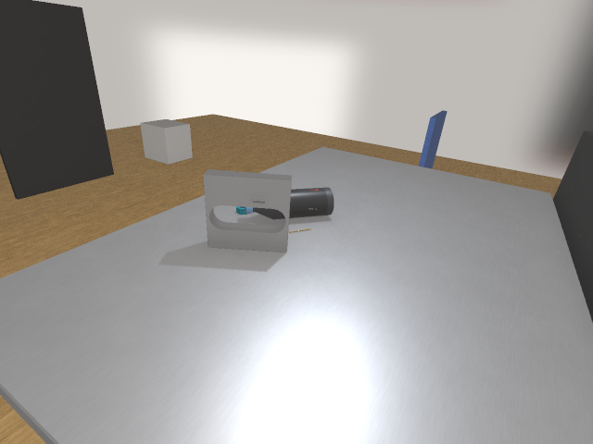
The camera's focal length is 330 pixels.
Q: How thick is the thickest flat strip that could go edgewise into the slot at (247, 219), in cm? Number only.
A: 5
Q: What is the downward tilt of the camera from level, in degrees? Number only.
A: 27
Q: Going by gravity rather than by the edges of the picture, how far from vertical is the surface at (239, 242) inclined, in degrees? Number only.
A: 0
